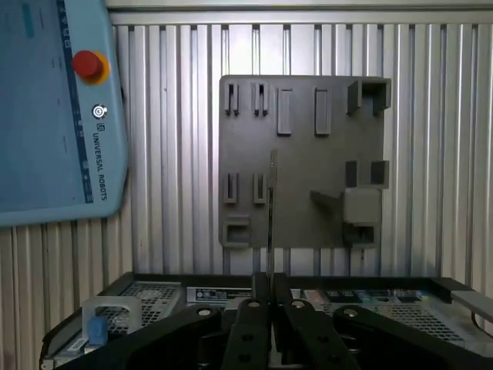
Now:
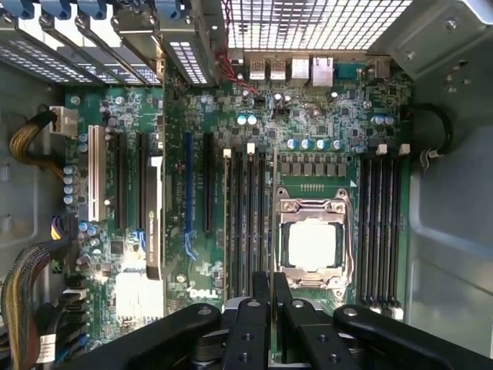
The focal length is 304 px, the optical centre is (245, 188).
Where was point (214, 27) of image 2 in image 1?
hidden
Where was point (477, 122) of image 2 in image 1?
out of view
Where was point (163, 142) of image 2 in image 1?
out of view
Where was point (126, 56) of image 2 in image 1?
hidden
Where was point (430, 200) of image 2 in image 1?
out of view
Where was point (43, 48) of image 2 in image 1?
hidden
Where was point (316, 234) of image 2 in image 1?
out of view
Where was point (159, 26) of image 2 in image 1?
hidden
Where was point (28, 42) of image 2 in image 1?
hidden
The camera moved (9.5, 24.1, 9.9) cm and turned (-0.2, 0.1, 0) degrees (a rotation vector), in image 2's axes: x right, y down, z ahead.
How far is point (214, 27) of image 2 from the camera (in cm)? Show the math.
Same point in image 1: hidden, so can't triangulate
Estimated depth ~ 20.0 cm
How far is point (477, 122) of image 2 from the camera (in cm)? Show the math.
Same point in image 1: out of view, so can't triangulate
Estimated depth ~ 19.8 cm
